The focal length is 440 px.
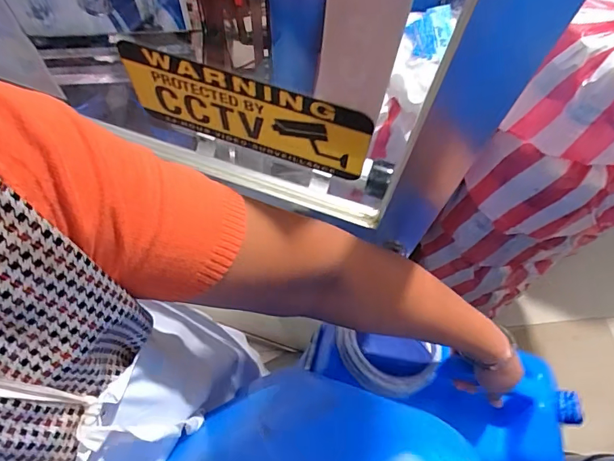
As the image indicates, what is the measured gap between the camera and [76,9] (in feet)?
3.07

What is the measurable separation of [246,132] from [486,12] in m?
0.24

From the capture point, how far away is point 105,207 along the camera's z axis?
0.672 feet

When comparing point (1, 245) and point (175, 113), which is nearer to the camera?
point (1, 245)

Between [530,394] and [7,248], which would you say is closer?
[7,248]

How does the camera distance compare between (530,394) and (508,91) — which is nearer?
(508,91)

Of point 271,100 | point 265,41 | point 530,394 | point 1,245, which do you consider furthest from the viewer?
point 265,41

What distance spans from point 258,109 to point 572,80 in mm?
497

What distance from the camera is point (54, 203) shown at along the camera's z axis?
0.19 meters

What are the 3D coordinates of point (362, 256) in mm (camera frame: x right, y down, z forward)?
(41, 19, 331)

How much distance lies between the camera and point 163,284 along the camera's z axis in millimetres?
246

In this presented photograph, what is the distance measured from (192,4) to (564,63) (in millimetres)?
825

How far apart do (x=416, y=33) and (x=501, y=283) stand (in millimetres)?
610

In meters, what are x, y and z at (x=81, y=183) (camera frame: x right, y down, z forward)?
(-0.101, -0.021, 0.198)

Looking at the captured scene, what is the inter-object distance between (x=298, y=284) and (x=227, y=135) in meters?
0.19

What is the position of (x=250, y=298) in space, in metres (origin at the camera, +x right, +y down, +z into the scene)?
(-0.040, 0.048, 0.315)

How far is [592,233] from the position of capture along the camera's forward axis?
33.12 inches

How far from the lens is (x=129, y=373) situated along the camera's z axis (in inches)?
10.17

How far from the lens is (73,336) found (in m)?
0.21

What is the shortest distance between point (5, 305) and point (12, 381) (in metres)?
0.04

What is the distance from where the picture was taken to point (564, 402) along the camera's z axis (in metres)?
0.54

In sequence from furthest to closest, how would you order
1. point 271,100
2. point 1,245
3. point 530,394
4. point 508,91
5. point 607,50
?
point 607,50 > point 530,394 > point 271,100 > point 508,91 > point 1,245

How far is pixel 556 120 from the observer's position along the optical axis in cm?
66.7
